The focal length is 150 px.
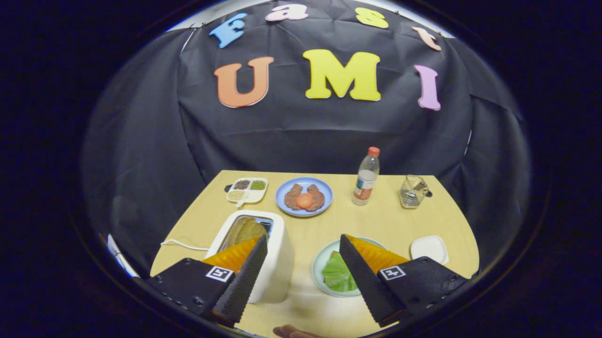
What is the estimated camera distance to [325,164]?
2.636 feet

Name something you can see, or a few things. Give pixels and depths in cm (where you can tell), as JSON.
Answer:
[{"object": "small white dish", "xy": [429, 248]}, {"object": "pale green plate", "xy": [321, 263], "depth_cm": 30.9}, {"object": "red cap", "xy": [374, 151], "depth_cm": 39.9}, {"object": "wooden table", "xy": [390, 220], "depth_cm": 43.2}, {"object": "white toaster", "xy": [277, 263], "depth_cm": 19.3}, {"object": "blue plate", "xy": [282, 196], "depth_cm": 54.7}]

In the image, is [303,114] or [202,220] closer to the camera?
[202,220]

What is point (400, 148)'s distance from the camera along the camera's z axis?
0.713 meters

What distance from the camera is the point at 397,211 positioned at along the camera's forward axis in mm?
468

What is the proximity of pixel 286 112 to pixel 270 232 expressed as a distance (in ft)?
2.019

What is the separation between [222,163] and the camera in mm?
795

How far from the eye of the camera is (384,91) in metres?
0.556

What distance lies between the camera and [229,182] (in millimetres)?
635

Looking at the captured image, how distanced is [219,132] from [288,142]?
1.253 ft

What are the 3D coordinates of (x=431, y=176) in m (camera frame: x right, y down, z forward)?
(0.692, 0.031, 0.617)

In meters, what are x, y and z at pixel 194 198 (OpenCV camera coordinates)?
(-0.704, 0.196, 0.750)

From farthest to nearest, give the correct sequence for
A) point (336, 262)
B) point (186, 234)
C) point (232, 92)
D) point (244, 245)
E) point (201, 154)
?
point (201, 154) > point (232, 92) > point (186, 234) > point (336, 262) > point (244, 245)

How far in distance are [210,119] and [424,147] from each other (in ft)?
4.037

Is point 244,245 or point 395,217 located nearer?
point 244,245

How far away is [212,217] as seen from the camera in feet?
1.446

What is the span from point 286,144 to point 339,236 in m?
0.551

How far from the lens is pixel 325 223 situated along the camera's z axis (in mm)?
445
